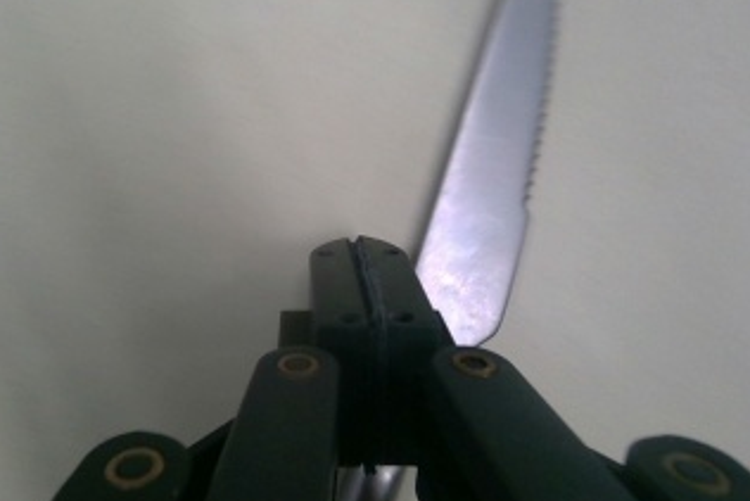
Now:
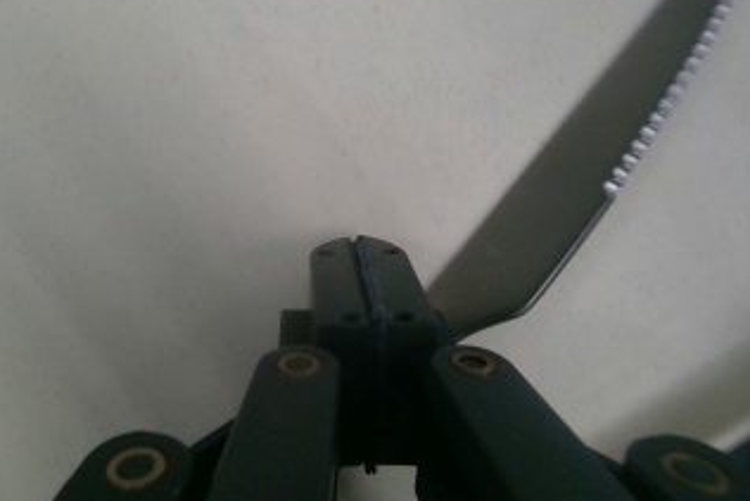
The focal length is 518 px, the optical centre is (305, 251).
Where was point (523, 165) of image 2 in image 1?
hidden
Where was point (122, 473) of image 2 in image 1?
on the gripper
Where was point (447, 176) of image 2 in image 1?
hidden
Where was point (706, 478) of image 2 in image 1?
on the gripper
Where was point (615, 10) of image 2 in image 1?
out of view
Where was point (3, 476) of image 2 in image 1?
out of view
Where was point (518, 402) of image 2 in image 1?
on the gripper
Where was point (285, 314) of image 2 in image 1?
on the gripper
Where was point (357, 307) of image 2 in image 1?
on the gripper
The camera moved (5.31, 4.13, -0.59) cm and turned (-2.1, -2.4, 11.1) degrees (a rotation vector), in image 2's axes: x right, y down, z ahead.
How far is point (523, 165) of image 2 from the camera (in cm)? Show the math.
Same point in image 1: hidden, so can't triangulate
Estimated depth ≈ 10.9 cm
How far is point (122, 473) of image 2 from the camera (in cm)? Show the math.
Same point in image 1: it moves with the camera, so can't triangulate
Estimated depth ≈ 5.6 cm
